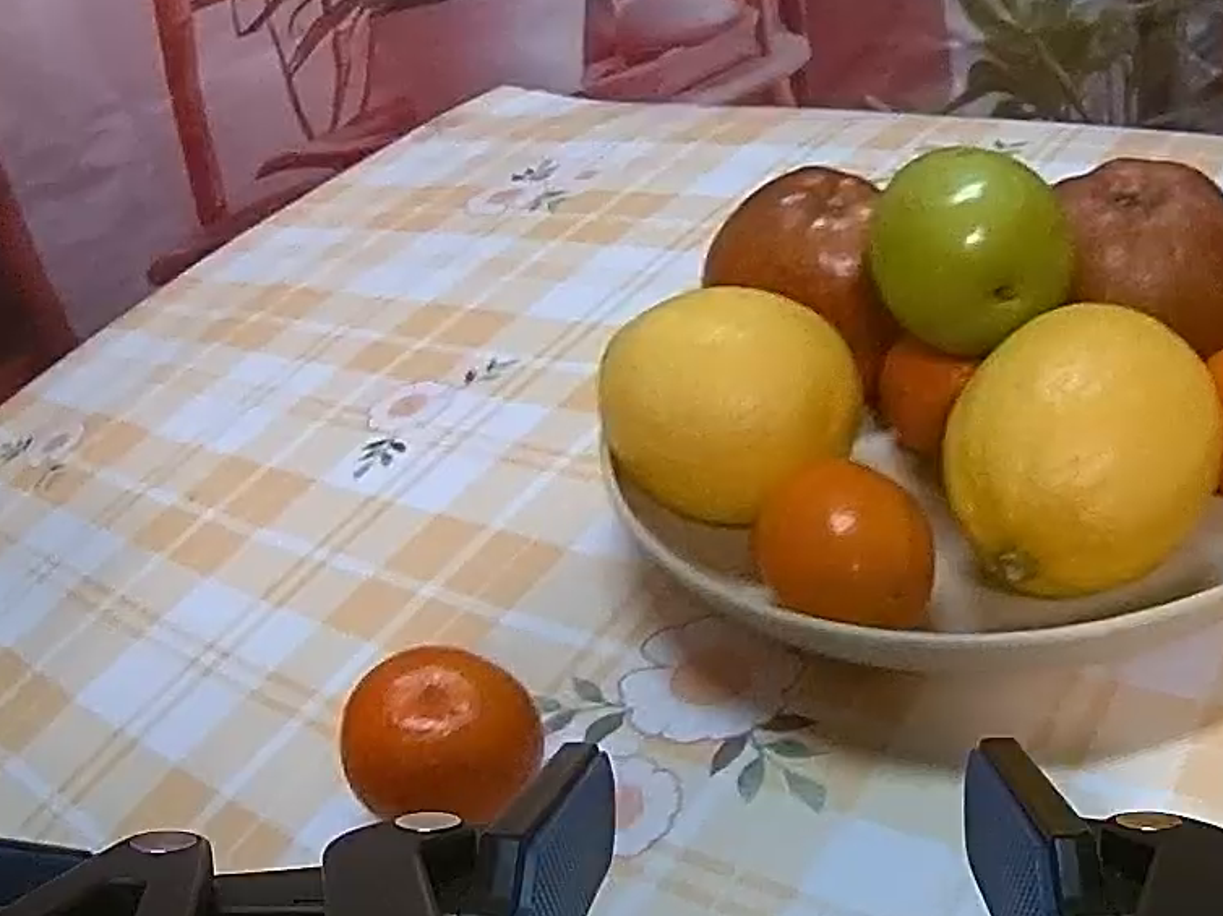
1. Which of the green apple or the small brown fruit at [1155, 231] would a right-to-left scan of the image pass over first?
The small brown fruit.
2. If a person has spotted the small brown fruit at [1155, 231], is looking leftward in the picture the right advice for finding the green apple?
Yes.
